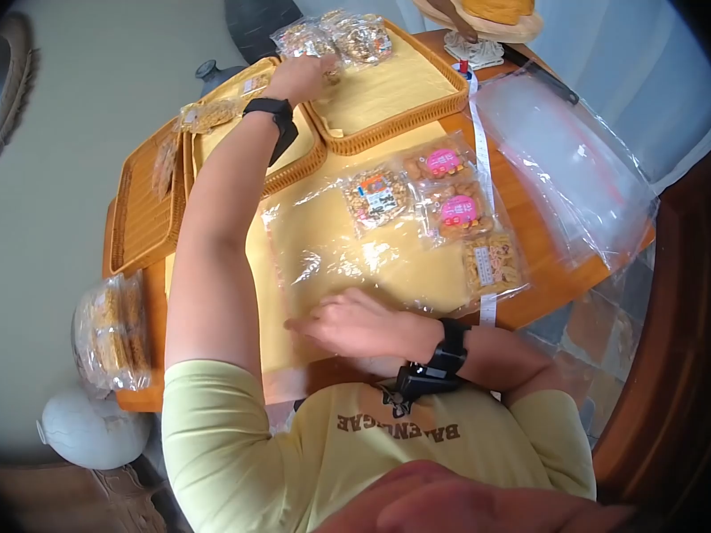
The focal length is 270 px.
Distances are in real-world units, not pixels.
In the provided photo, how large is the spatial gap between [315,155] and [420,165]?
0.147m

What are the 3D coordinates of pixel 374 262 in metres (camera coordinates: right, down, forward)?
(0.024, -0.005, 0.342)

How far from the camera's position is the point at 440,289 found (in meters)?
0.320

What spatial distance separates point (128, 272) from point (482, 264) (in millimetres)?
610

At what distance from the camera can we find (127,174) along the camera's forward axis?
0.509 m

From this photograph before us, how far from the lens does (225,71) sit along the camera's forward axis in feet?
3.165

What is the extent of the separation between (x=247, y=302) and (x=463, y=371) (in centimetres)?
22.4

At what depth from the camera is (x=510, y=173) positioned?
1.063 ft

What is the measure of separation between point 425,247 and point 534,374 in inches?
8.01

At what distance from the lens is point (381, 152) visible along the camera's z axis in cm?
36.5

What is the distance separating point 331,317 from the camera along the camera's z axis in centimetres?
27.2

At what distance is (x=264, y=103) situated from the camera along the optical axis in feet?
0.820

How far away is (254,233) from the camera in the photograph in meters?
0.382

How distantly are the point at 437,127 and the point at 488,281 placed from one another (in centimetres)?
24.1

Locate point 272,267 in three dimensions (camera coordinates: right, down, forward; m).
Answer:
(-0.117, 0.002, 0.371)

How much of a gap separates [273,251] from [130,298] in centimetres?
31.4

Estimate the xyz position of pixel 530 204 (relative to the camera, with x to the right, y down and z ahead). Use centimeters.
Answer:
(23.7, -8.1, 30.5)

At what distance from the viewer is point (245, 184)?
22.4 cm
